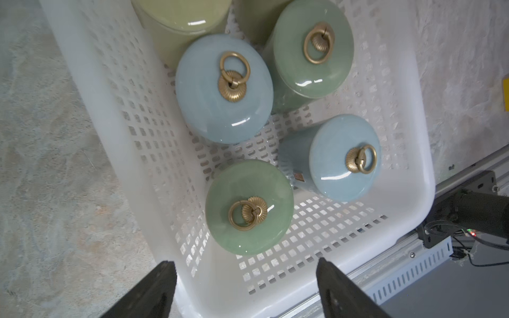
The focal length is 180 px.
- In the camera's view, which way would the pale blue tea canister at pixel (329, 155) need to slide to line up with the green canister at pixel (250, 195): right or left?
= left
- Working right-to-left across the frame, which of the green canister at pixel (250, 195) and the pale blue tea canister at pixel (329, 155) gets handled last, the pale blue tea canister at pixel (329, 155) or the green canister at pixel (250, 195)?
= the green canister
